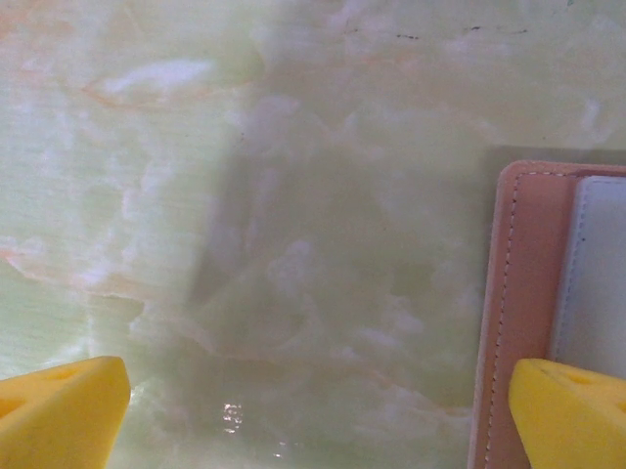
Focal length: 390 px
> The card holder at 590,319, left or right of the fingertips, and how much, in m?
Right 0.064 m.
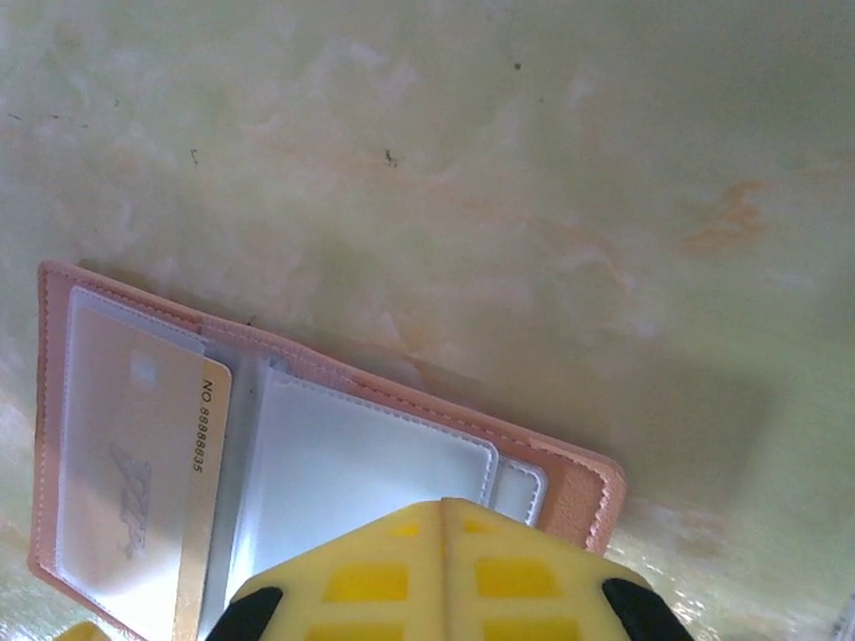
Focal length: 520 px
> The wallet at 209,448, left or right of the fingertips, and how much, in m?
Left 0.057 m.
